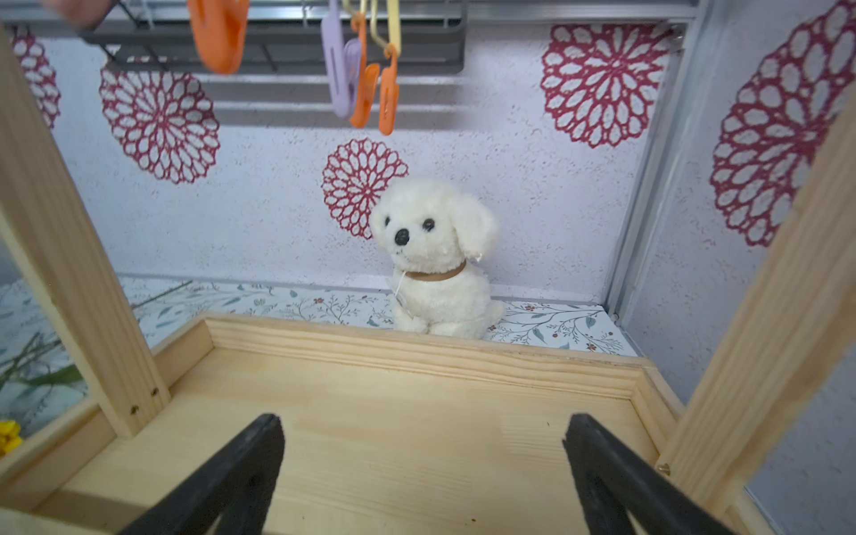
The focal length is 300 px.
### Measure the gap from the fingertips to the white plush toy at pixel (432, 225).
26.3 centimeters

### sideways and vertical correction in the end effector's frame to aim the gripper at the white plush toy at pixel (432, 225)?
right by 0.7 centimeters; down by 3.0 centimeters

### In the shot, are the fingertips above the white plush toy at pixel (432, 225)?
no

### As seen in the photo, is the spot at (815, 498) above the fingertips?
no

